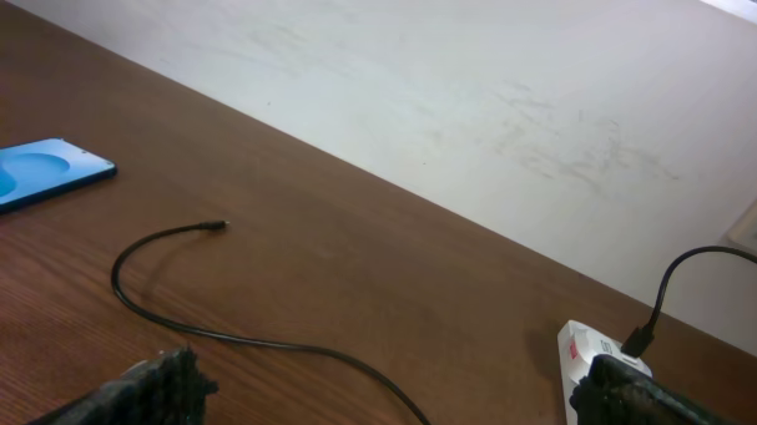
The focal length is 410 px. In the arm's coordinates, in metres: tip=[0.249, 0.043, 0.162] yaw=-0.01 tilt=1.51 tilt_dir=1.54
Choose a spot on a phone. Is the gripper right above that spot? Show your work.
Phone: pixel (48, 167)
Going straight down, the gripper lands: below the image
Offset right in the image ≈ -0.280 m
Offset up in the image ≈ 0.273 m
Image right, in the arm's axes = (cos(yaw), sin(yaw)) = (cos(-0.01), sin(-0.01)) = (1.000, -0.010)
Image up, in the arm's axes = (-sin(yaw), cos(yaw)) = (0.010, 1.000)
Move = offset right × image right + offset up × image up = -0.280 × (1.000, -0.010) + 0.273 × (0.010, 1.000) = (-0.277, 0.276) m
Goal = tip + move = (0.249, 0.043) + (-0.277, 0.276) = (-0.028, 0.319) m
Length of the move = √((-0.277)² + 0.276²) = 0.391 m
Lined up (within 0.02 m)? 0.391 ≥ 0.02, so no
